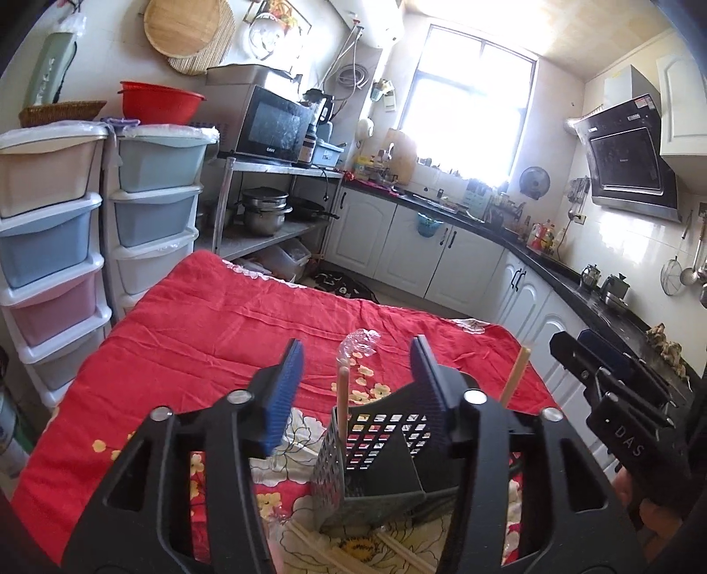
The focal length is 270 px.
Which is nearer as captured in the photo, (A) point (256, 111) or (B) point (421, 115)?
(A) point (256, 111)

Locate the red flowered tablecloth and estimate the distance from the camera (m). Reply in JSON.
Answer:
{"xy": [212, 335], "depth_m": 0.353}

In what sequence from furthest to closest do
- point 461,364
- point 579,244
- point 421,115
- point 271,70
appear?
point 421,115, point 579,244, point 271,70, point 461,364

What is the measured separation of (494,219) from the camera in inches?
78.98

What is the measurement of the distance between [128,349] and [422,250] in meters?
1.788

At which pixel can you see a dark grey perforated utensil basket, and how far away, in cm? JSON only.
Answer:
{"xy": [376, 458], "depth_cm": 22.0}

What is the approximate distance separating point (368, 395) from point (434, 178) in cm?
221.4

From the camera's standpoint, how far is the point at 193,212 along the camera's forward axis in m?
0.773

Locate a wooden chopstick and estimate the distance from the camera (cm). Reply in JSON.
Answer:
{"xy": [342, 398], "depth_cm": 13.8}

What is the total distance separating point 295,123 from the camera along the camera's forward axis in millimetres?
976

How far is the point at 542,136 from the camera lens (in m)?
1.743

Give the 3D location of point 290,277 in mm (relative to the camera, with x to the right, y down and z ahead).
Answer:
(-344, -20, 1485)

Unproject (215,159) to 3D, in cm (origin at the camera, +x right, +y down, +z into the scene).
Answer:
(-45.1, -40.0, 74.9)

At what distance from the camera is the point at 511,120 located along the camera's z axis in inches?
73.23

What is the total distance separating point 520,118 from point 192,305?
2.773 metres

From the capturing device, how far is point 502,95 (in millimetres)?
1805

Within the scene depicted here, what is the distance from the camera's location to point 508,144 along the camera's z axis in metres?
1.936

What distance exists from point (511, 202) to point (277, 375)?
242.0 centimetres

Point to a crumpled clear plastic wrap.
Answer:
(361,342)

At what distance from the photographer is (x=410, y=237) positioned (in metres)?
1.833

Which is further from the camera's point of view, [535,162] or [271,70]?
[535,162]
